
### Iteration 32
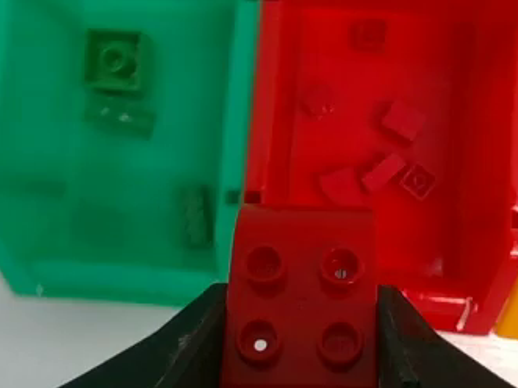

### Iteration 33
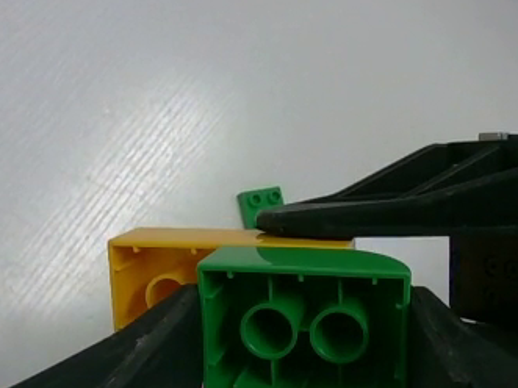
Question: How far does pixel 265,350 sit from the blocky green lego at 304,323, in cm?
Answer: About 1.1cm

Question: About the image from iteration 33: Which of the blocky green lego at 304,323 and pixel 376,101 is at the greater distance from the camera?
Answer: Pixel 376,101

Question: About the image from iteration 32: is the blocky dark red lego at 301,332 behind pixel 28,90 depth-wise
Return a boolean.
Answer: False

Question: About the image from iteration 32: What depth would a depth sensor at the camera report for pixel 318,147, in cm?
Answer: About 33.0cm

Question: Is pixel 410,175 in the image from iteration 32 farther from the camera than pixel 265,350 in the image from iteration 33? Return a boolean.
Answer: True

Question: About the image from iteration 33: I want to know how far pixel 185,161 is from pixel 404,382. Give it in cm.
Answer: About 32.9cm

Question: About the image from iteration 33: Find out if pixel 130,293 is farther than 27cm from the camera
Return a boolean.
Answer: False

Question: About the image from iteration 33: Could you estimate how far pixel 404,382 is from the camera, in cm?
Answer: About 13.0cm

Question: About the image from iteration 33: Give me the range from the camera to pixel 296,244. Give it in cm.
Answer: About 15.4cm

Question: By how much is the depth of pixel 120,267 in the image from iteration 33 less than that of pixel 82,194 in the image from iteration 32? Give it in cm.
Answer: 17.5cm

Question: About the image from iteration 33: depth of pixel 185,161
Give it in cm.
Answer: About 44.1cm

